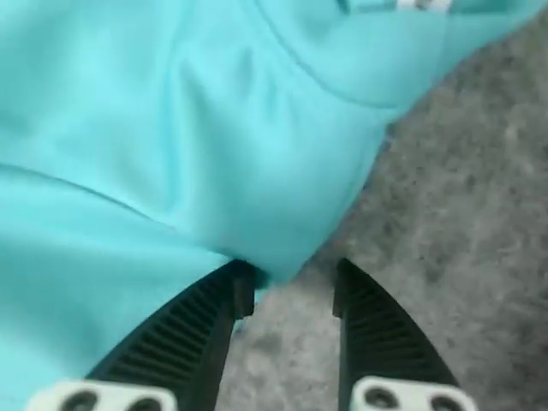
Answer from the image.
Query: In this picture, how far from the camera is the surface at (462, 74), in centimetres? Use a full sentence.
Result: The estimated depth of the surface at (462, 74) from the camera is 10.3cm.
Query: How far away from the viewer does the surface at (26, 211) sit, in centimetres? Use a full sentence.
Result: The image puts the surface at (26, 211) at a depth of 12.0cm.
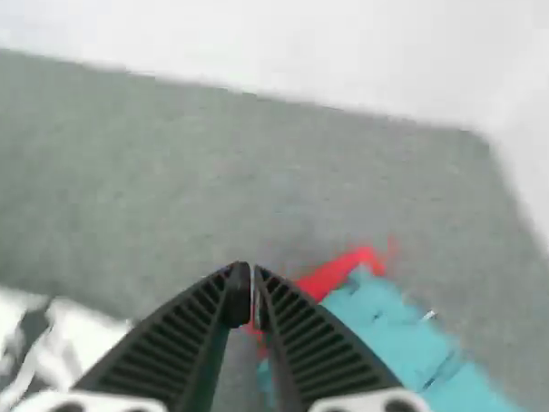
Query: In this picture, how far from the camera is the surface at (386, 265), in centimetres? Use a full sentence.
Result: The estimated depth of the surface at (386, 265) from the camera is 39.9cm.
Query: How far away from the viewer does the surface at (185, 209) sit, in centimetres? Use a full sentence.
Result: The image puts the surface at (185, 209) at a depth of 37.0cm.
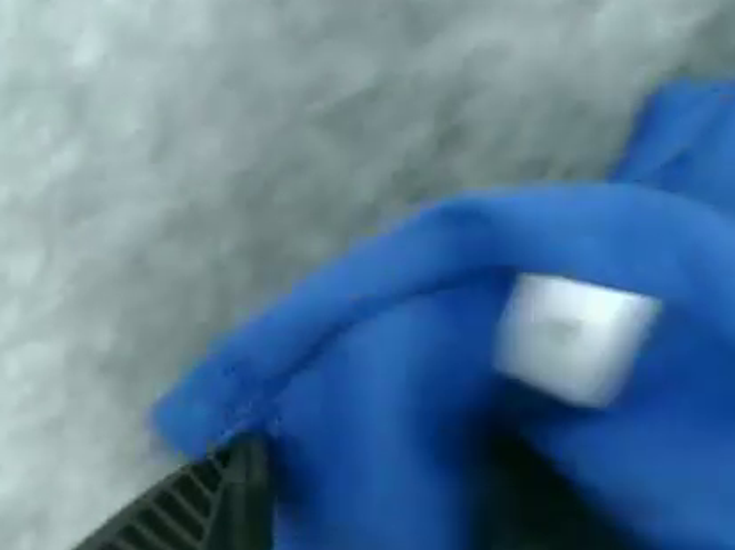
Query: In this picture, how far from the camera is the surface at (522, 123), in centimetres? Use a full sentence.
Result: The estimated depth of the surface at (522, 123) from the camera is 12.9cm.
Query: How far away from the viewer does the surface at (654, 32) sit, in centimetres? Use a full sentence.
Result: The image puts the surface at (654, 32) at a depth of 13.0cm.
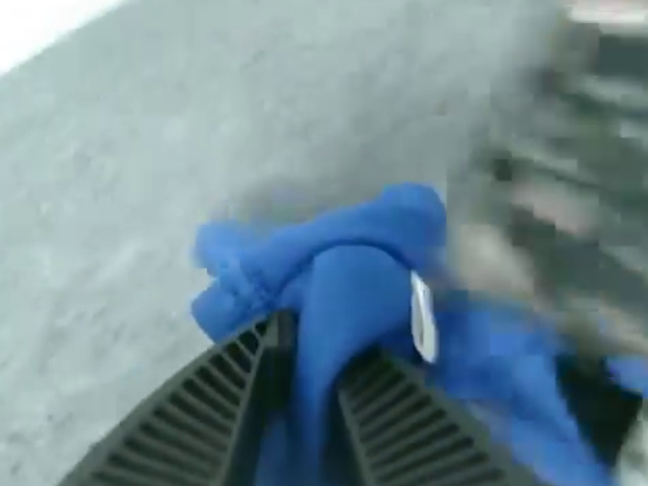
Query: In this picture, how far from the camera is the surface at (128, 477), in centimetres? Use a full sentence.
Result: The estimated depth of the surface at (128, 477) from the camera is 8.5cm.
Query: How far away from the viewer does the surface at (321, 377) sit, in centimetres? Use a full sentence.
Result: The image puts the surface at (321, 377) at a depth of 11.5cm.
